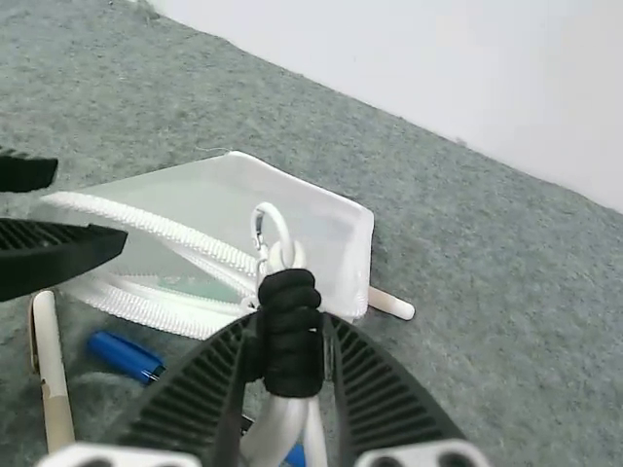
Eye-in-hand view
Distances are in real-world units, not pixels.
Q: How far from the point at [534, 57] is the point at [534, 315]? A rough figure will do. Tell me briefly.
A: I get 9 inches.
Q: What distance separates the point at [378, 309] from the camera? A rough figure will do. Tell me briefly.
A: About 12 inches.
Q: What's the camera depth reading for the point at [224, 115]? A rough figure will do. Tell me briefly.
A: 17 inches from the camera.
